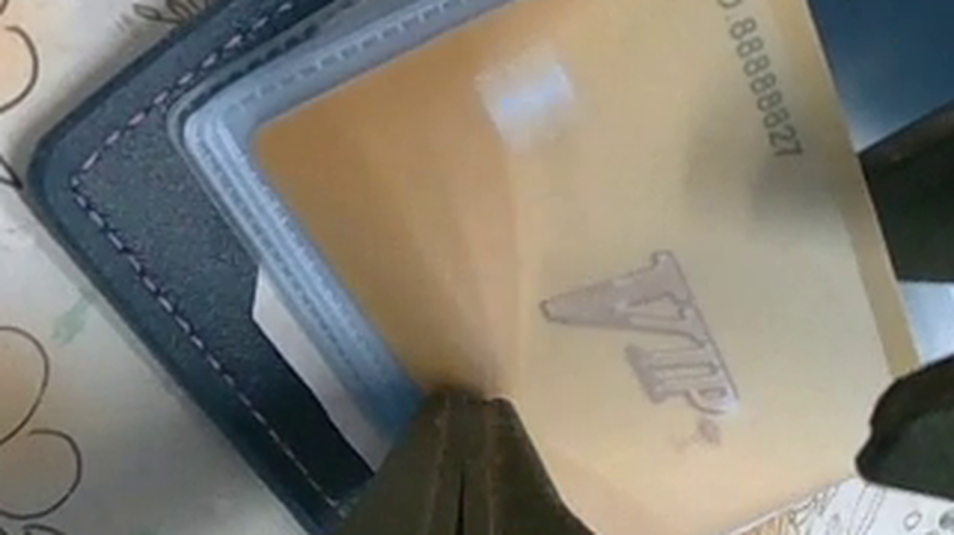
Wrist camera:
(1) Width across the tan-orange card, please. Use centimetres.
Solution: 5.2 cm
(2) How far from the camera would you say the tan-orange card is? Use centimetres.
Solution: 12.9 cm
